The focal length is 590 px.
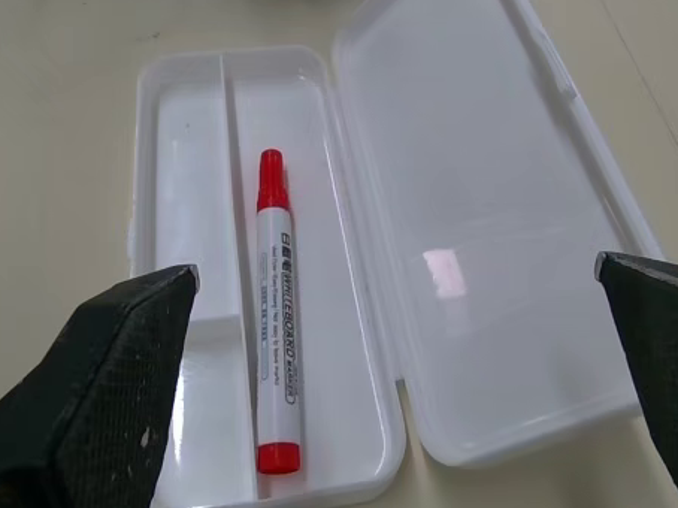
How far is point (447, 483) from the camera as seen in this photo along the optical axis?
208mm

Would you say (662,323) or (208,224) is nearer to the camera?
(662,323)

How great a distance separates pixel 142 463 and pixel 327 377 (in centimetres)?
14.7

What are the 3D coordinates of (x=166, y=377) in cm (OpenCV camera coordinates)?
(-2.5, 1.8, 8.7)

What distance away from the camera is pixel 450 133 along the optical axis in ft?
0.730

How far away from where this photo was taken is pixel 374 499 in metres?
0.205

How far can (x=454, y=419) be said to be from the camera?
0.194m

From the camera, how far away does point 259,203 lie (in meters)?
0.243

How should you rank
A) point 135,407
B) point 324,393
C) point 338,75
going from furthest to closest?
point 338,75 > point 324,393 > point 135,407

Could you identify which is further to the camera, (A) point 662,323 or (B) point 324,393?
(B) point 324,393

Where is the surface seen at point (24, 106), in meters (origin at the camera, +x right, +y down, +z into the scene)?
(-0.148, -0.069, 0.270)

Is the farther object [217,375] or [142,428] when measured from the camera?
[217,375]

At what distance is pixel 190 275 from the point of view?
101 millimetres

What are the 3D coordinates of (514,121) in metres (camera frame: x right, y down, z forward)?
(0.060, -0.045, 0.198)

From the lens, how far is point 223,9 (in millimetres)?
313

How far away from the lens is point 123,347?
0.234ft

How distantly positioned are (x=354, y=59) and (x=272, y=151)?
0.066 metres

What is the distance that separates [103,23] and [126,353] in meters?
0.283

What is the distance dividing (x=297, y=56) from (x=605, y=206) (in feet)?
0.594

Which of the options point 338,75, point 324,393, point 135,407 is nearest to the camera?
point 135,407

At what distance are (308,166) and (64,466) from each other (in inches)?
8.53

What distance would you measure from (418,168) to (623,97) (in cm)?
15.3

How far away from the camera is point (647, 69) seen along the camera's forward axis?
323mm
